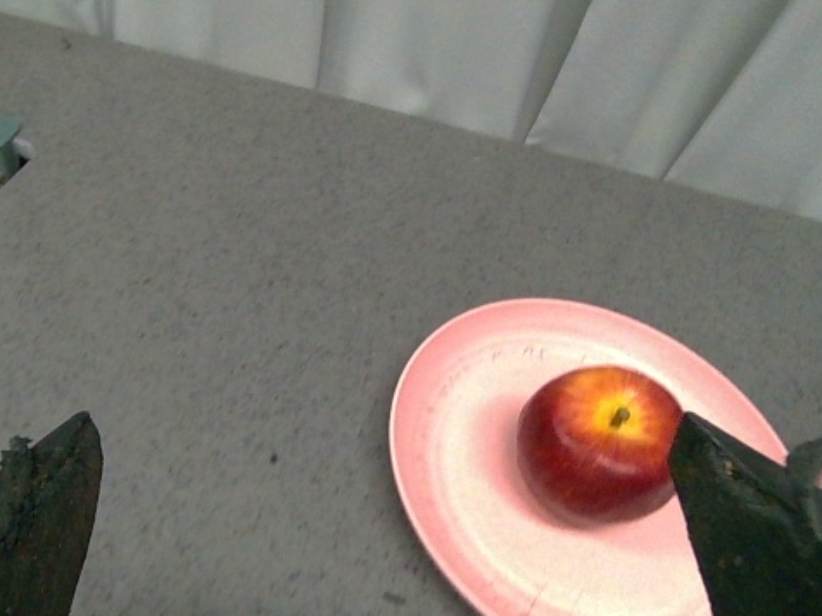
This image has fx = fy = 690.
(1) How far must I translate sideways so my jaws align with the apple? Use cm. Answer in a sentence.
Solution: Relative to the jaws, the side-to-side position of the apple is 12.3 cm to the right.
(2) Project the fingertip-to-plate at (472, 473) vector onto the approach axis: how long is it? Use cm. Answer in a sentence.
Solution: The approach depth from the fingertips to the plate is about 20.3 cm.
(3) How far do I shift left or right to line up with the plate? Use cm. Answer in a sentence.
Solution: Taken left-right from the claw, the plate is located 7.6 cm to the right.
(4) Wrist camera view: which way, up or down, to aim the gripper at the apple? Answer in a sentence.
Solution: To aim directly at the apple, the end effector must shift, in its own camera frame, down.
